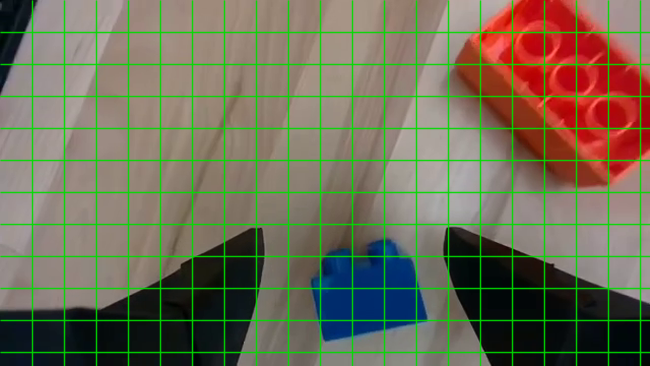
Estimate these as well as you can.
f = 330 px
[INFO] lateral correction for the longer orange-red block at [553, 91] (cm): right by 6.3
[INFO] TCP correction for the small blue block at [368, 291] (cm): right by 0.1, down by 0.8
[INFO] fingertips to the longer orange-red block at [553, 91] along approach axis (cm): 1.4
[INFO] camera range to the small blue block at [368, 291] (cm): 9.7
